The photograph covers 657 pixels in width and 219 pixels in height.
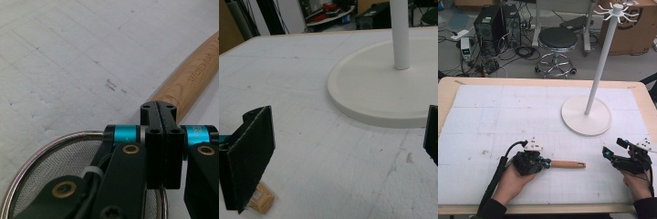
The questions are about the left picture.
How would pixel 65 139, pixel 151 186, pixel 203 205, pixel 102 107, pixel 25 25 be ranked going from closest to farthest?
pixel 203 205 → pixel 151 186 → pixel 65 139 → pixel 102 107 → pixel 25 25

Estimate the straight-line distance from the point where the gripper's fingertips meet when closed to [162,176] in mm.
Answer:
39

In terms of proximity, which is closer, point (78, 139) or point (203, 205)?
point (203, 205)

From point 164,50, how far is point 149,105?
8.1 centimetres

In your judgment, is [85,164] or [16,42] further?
[16,42]

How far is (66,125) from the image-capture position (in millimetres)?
119

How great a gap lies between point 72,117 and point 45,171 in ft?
0.13

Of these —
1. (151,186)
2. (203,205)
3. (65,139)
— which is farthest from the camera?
(65,139)

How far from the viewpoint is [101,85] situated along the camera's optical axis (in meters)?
0.13

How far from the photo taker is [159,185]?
0.08 m

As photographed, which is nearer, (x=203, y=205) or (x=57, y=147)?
(x=203, y=205)

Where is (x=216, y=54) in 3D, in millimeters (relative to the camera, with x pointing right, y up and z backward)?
(84, 43, -144)

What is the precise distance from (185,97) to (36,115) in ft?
0.28

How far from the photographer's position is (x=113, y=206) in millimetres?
47

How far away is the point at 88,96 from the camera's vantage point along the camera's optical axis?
0.13 meters

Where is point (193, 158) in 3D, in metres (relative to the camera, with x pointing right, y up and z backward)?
(0.028, -0.016, -0.063)

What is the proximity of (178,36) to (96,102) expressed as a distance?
0.322 feet

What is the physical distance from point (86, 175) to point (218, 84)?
132 millimetres

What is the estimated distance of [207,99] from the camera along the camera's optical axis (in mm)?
138

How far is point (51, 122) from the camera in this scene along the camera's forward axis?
0.12 m

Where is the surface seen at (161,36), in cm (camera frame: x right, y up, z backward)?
(4.4, 6.2, -16.4)

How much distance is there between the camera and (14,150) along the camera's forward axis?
110 millimetres

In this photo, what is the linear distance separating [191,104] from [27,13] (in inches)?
5.44

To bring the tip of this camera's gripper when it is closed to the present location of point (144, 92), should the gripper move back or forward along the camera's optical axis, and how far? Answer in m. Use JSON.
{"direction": "forward", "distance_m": 0.024}

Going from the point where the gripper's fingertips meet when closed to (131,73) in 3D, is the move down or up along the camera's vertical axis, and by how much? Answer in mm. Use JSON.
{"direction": "up", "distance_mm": 33}

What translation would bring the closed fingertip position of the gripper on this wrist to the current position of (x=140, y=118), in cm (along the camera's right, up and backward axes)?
(-1.0, 0.3, 1.5)

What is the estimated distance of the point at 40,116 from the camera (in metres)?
0.12
